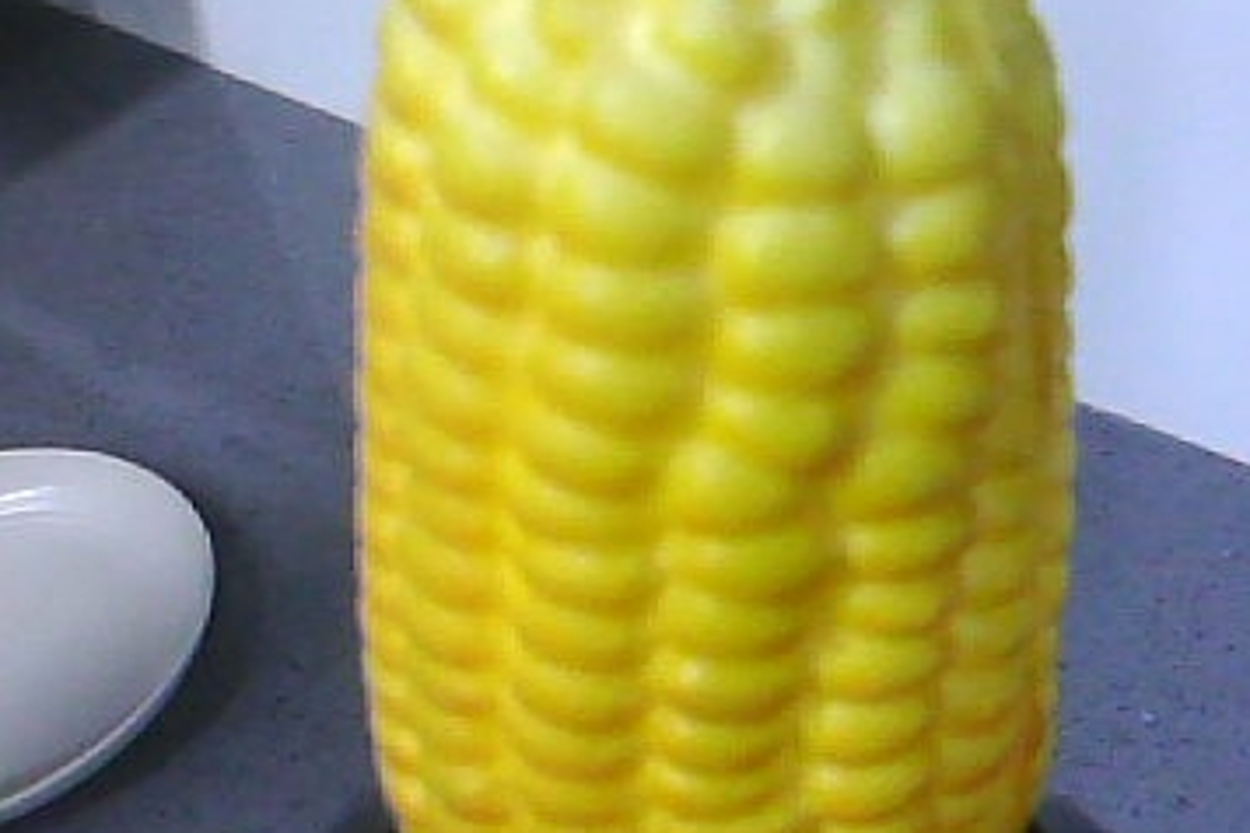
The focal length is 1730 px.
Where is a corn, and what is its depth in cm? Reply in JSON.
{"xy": [712, 295], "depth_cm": 7.6}
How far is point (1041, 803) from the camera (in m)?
0.11
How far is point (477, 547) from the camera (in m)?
0.09
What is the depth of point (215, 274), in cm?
87.5
